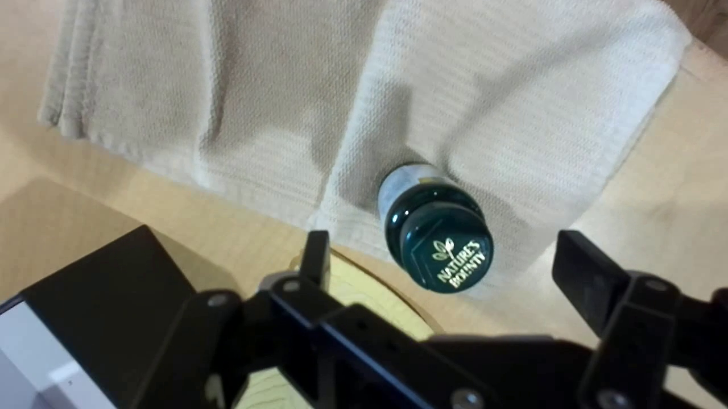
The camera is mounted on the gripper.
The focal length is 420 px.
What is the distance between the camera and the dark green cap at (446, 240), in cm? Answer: About 19.5 cm.
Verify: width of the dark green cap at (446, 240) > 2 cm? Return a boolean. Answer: true
